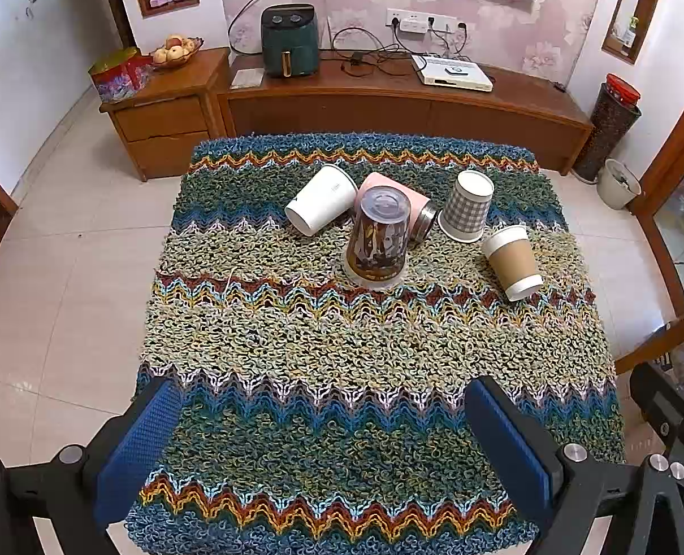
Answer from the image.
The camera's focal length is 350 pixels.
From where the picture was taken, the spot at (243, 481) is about 317 mm away.
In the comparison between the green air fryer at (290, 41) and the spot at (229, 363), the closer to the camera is the spot at (229, 363).
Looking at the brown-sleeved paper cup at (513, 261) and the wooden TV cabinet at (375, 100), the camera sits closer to the brown-sleeved paper cup.
